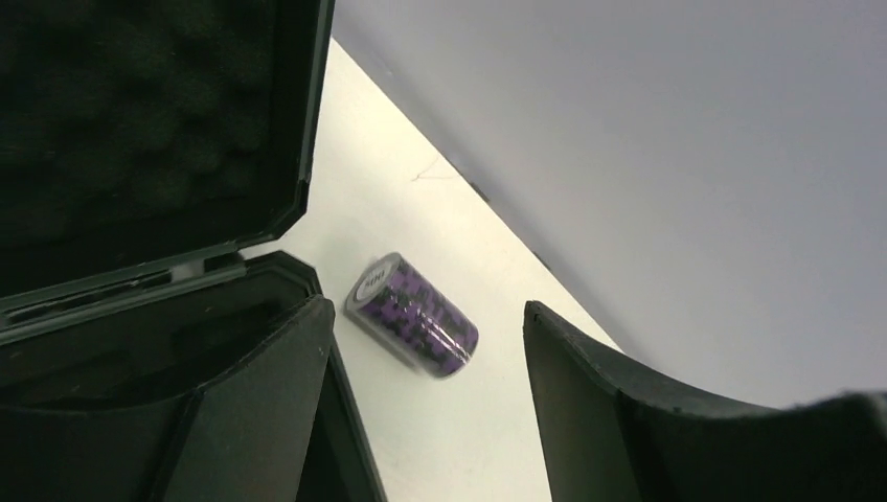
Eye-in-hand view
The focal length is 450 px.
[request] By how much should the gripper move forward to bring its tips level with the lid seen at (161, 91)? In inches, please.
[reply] 1.4 inches
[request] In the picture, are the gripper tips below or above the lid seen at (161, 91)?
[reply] below
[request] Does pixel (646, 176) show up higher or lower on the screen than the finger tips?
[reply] higher
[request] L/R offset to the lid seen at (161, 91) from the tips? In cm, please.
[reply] 7.6 centimeters to the left
